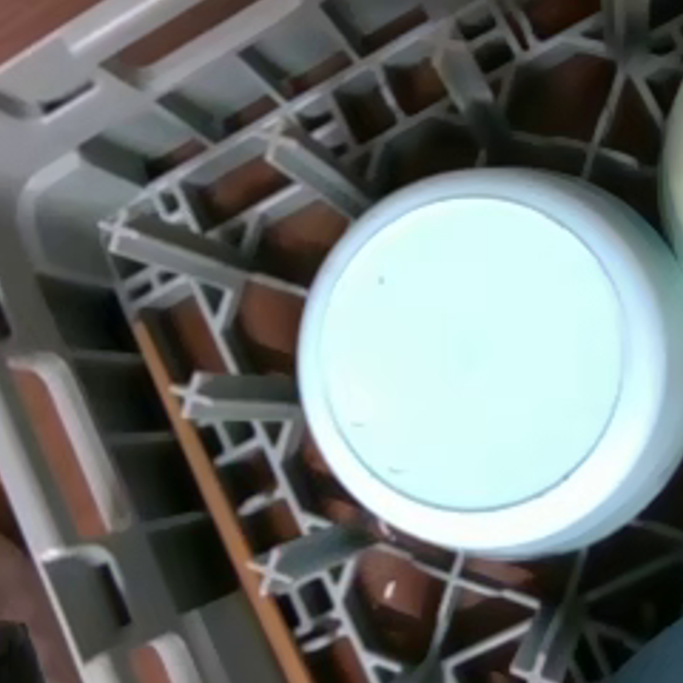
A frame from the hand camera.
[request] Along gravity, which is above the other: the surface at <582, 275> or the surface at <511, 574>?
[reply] surface at <582, 275>
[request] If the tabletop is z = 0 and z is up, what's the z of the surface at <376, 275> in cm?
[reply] 9.7
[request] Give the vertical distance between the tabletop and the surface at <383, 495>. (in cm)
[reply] 9.3
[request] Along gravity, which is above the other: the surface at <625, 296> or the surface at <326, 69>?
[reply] surface at <625, 296>
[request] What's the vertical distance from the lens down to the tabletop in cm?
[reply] 32.6
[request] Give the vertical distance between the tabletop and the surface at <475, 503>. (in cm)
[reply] 9.5
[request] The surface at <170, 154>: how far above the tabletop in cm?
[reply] 1.5
